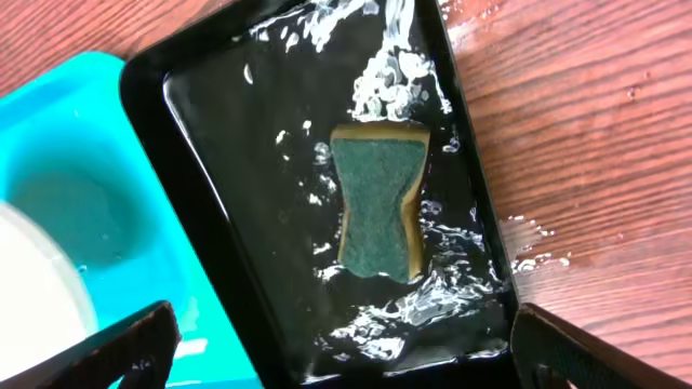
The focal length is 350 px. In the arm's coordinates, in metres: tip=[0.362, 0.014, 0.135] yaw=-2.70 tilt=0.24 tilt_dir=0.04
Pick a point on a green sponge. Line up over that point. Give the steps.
Green sponge: at (378, 149)
Going straight down, the gripper lands at: (387, 191)
Gap right in the image ≈ -0.005 m
Gap up in the image ≈ 0.024 m
Image right, in the arm's axes = (cos(yaw), sin(yaw)) = (cos(-2.70), sin(-2.70)) = (-0.904, -0.427)
Image up, in the arm's axes = (-sin(yaw), cos(yaw)) = (0.427, -0.904)
Move = gap right × image right + gap up × image up = -0.005 × (-0.904, -0.427) + 0.024 × (0.427, -0.904) = (0.015, -0.020) m
New position = tip + move = (0.362, 0.014) + (0.015, -0.020) = (0.377, -0.006) m
Length of the move = √(0.015² + (-0.020)²) = 0.025 m
Lined up already (within 0.02 m)? 0.025 ≥ 0.02, so no
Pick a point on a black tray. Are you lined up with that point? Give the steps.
Black tray: at (196, 95)
Going straight down, the gripper lands at: (387, 191)
Gap right in the image ≈ -0.133 m
Gap up in the image ≈ 0.049 m
Image right, in the arm's axes = (cos(yaw), sin(yaw)) = (cos(-2.70), sin(-2.70)) = (-0.904, -0.427)
Image up, in the arm's axes = (-sin(yaw), cos(yaw)) = (0.427, -0.904)
Move = gap right × image right + gap up × image up = -0.133 × (-0.904, -0.427) + 0.049 × (0.427, -0.904) = (0.141, 0.012) m
New position = tip + move = (0.362, 0.014) + (0.141, 0.012) = (0.503, 0.026) m
Length of the move = √(0.141² + 0.012²) = 0.142 m
Lined up (within 0.02 m)? 0.142 ≥ 0.02, so no
